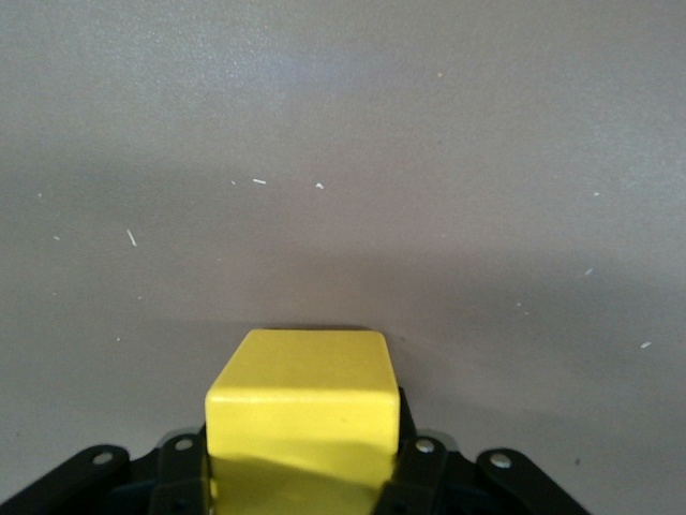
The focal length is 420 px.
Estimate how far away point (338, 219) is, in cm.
14.9
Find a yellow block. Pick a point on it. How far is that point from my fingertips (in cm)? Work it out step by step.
Where the fingertips would meet: pixel (318, 410), depth ≈ 16.4 cm
Yellow block: pixel (303, 402), depth ≈ 10.8 cm
Ahead = object depth - fingertip depth = 10.8 - 16.4 = -5.6 cm
Right of the fingertips ≈ 0.0 cm
Down from the fingertips ≈ -2.2 cm
Straight-line distance = sqrt(ahead^2 + right^2 + down^2) = sqrt((-5.6)^2 + 0.0^2 + (-2.2)^2) = 6.0 cm
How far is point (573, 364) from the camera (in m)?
0.15
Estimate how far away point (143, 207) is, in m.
0.15
